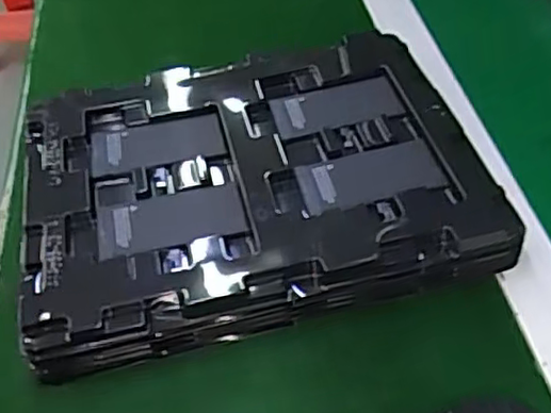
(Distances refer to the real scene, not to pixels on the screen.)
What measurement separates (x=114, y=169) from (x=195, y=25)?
0.311 meters

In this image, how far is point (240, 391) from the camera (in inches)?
14.47

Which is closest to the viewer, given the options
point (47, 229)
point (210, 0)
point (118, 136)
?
point (47, 229)

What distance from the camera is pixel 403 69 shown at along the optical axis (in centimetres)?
51.2

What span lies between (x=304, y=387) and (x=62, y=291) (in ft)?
0.457

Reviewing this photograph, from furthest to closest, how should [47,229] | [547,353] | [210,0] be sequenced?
[210,0]
[47,229]
[547,353]

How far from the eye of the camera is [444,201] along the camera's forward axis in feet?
1.342

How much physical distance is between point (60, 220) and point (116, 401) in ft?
0.370

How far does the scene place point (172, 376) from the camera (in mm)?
376

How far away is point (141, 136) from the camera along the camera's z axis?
47.5cm

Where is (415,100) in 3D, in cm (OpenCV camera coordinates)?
(9.5, -7.2, 47.0)

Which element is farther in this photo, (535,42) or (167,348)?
(535,42)

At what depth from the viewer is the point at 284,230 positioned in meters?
0.399

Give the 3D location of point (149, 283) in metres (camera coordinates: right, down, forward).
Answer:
(-0.067, 0.041, 0.376)

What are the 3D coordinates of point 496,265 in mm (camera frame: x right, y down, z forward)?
(127, 34, 394)

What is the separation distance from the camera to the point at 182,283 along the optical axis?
14.61 inches

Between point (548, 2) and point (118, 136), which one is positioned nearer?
point (118, 136)

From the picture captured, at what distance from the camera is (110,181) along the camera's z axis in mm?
454

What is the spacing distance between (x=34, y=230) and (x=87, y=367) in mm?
90

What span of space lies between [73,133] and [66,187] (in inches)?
2.02

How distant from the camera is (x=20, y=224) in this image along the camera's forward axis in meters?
0.422

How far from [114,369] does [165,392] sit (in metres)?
0.031

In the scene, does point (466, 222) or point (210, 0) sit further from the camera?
point (210, 0)
